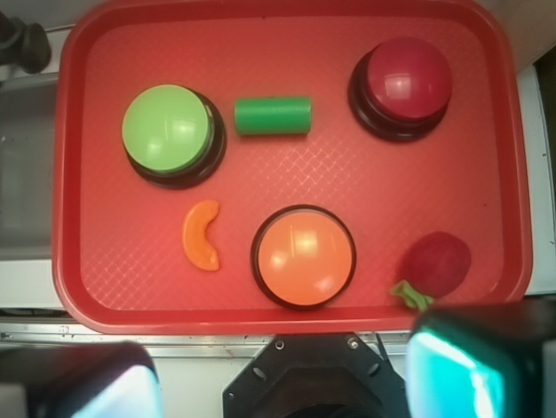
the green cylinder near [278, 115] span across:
29 millimeters
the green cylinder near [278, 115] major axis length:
64 millimeters
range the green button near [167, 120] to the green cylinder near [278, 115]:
89 millimeters
